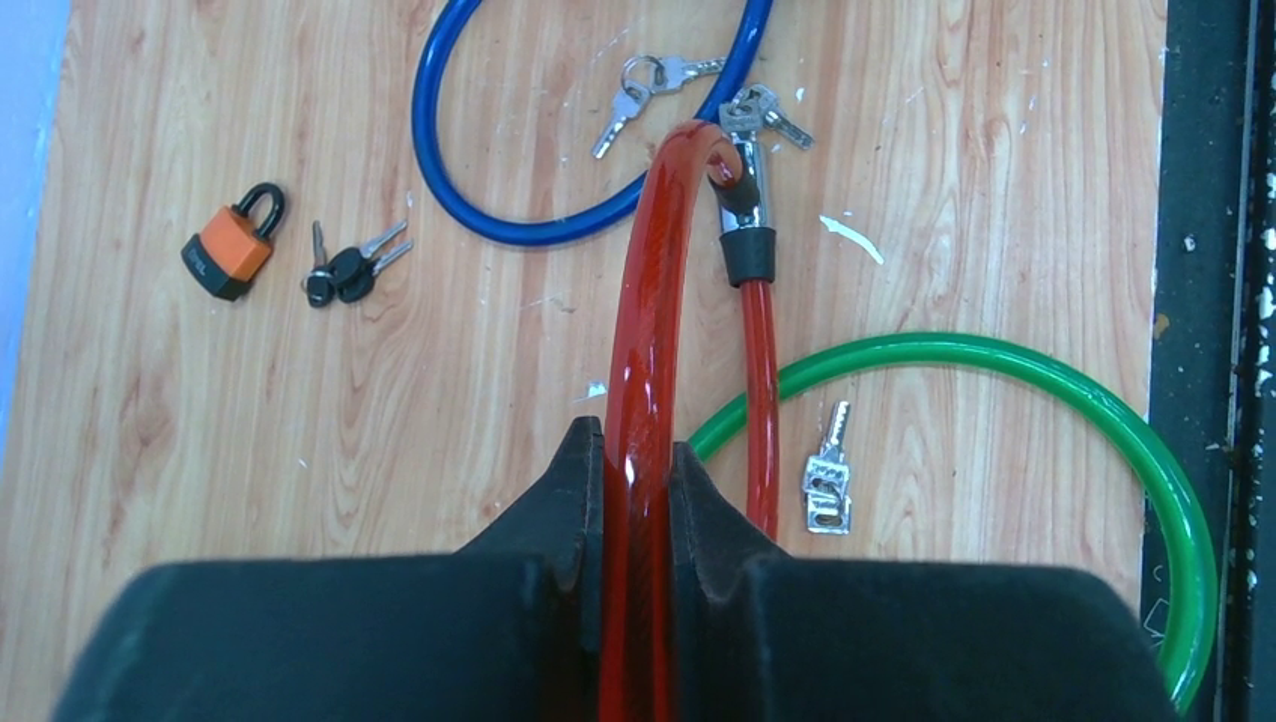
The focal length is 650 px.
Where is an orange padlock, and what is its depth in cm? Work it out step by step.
Location: (227, 248)
Opposite edges: (200, 283), (283, 200)
Size in the image = sqrt((283 - 200)^2 + (283 - 200)^2) = 117 px
Actual size ≈ 6.9 cm
Distance from the camera = focal length * actual size / size in the image = 650 * 6.9 / 117 = 38.3 cm
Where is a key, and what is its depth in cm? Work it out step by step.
Location: (631, 98)
Opposite edges: (593, 148), (643, 86)
Size in the image = sqrt((643 - 593)^2 + (148 - 86)^2) = 80 px
Actual size ≈ 3.9 cm
Distance from the camera = focal length * actual size / size in the image = 650 * 3.9 / 80 = 31.7 cm
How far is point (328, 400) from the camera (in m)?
0.37
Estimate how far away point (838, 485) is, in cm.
26.8
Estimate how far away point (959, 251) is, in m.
0.26
